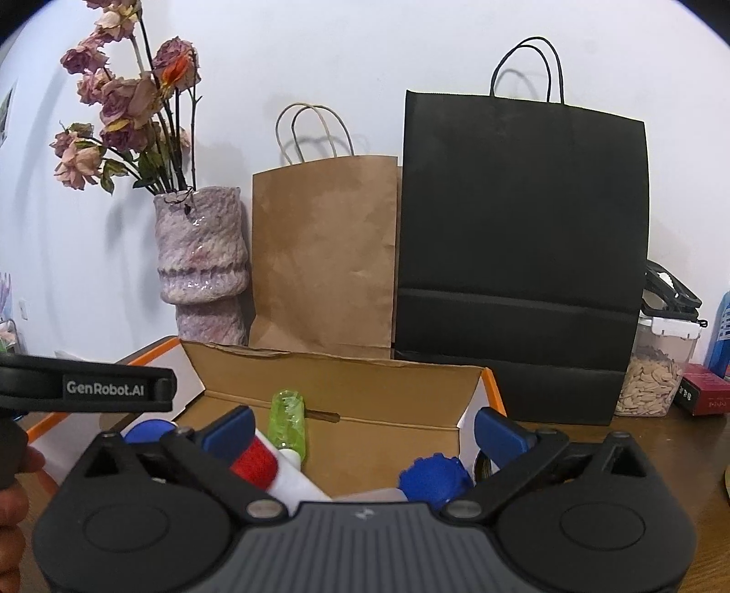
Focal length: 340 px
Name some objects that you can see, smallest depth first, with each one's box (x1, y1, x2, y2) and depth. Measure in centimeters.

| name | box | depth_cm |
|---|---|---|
| red and white tube | [231, 430, 331, 515] | 18.2 |
| dried pink flower | [100, 74, 160, 129] | 24.1 |
| dried pink flower | [101, 120, 148, 152] | 26.4 |
| green plastic bottle | [267, 390, 306, 461] | 27.0 |
| black paper bag | [395, 37, 649, 424] | 27.7 |
| cardboard box | [29, 338, 504, 497] | 32.3 |
| brown paper bag | [249, 104, 398, 359] | 37.3 |
| textured ceramic vase | [154, 187, 249, 345] | 37.6 |

